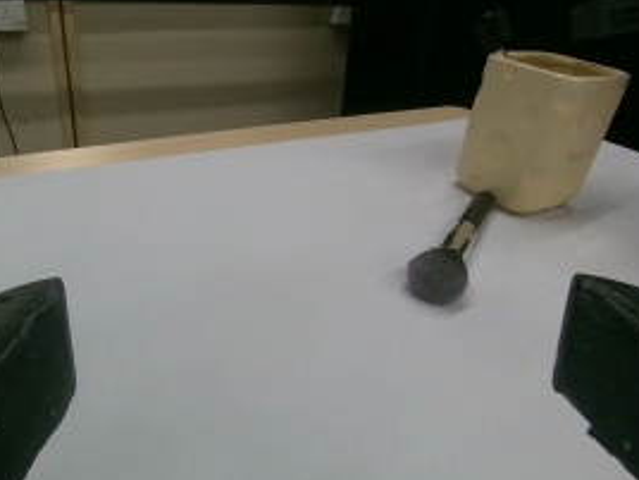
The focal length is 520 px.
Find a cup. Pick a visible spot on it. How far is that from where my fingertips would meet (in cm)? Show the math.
Where the fingertips would meet: at (306, 297), depth ≈ 11.4 cm
Cup: at (547, 96), depth ≈ 36.1 cm
Forward = object depth − fingertip depth = 36.1 − 11.4 = 24.7 cm
Right of the fingertips ≈ 19.0 cm
Down from the fingertips ≈ -12.5 cm
Distance = √(forward² + right² + down²) = √(24.7² + 19.0² + (-12.5)²) = 33.6 cm
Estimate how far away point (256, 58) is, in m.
1.678
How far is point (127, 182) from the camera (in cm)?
40.1
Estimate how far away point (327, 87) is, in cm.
188.9
